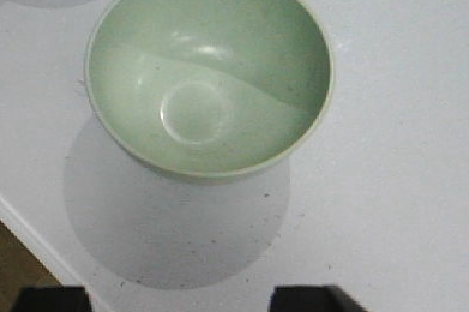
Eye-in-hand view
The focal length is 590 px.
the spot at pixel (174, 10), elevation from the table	45 mm
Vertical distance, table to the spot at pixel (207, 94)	15 mm
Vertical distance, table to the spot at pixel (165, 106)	18 mm
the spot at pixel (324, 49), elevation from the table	68 mm
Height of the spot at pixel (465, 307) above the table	0 mm
